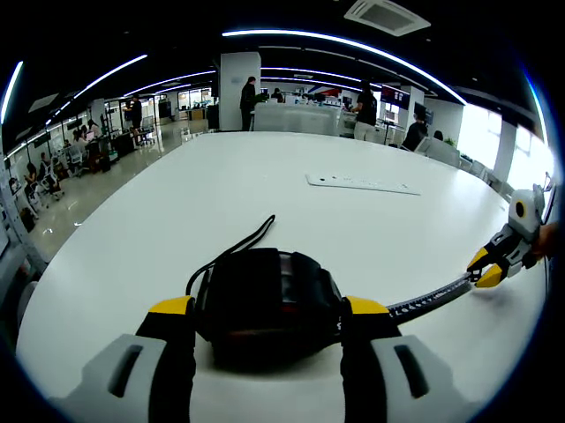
Query: how much farther is point (216, 76) compared to the case located at (269, 300)
[centimetres] Answer in JSON.
Result: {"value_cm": 411.1}
Query: Is point (283, 125) at less than 130 centimeters from the camera? Answer in JSON.
Result: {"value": true}
Query: Point (350, 251) vs point (393, 129), which is nearer the lens? Answer in JSON.
Result: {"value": "point (350, 251)"}
